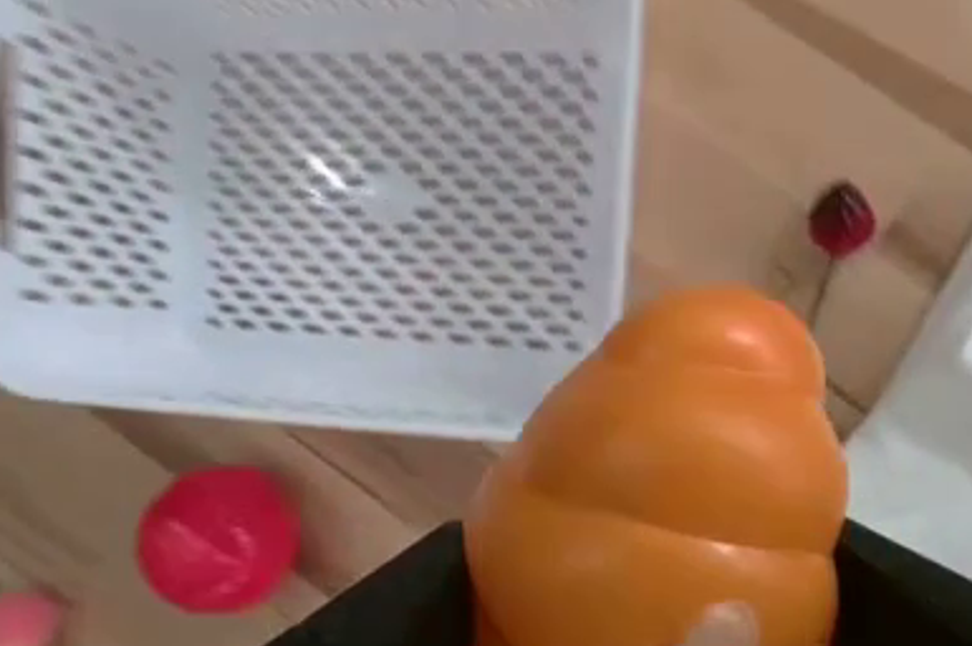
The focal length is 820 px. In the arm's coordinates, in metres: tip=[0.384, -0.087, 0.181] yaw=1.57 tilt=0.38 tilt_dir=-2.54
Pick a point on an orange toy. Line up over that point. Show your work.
Orange toy: at (660, 579)
Going straight down, the gripper lands at: (658, 551)
Error right in the image ≈ 0.003 m
Error up in the image ≈ 0.004 m
Image right, in the arm's axes = (cos(yaw), sin(yaw)) = (cos(1.57), sin(1.57)) = (0.001, 1.000)
Image up, in the arm's axes = (-sin(yaw), cos(yaw)) = (-1.000, 0.001)
Move = error right * image right + error up * image up = 0.003 * (0.001, 1.000) + 0.004 * (-1.000, 0.001) = (-0.004, 0.003) m
Target = tip + move = (0.384, -0.087) + (-0.004, 0.003) = (0.380, -0.084) m
Length of the move = sqrt((-0.004)^2 + 0.003^2) = 0.005 m
Lined up to begin with (within 0.02 m)? 0.005 < 0.02, so yes
